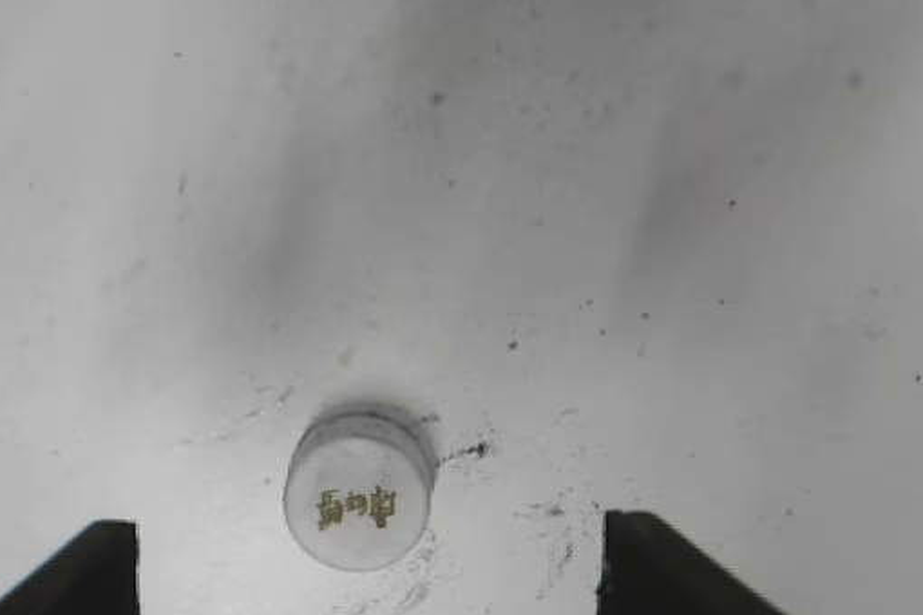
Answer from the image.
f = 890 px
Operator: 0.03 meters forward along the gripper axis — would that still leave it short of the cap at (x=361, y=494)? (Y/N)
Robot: Y.
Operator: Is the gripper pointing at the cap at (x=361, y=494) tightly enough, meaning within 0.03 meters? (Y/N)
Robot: Y.
